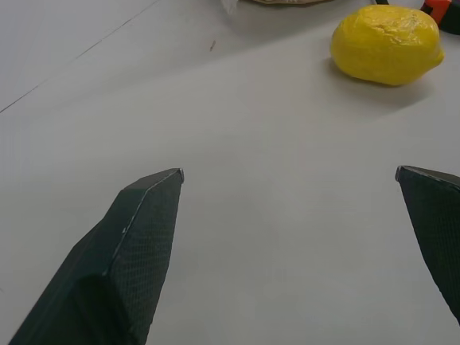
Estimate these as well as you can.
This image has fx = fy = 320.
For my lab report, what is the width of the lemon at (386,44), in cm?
It measures about 5.3 centimetres.
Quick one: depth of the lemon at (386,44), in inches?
8.3 inches.
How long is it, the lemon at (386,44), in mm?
Somewhere around 77 millimetres.
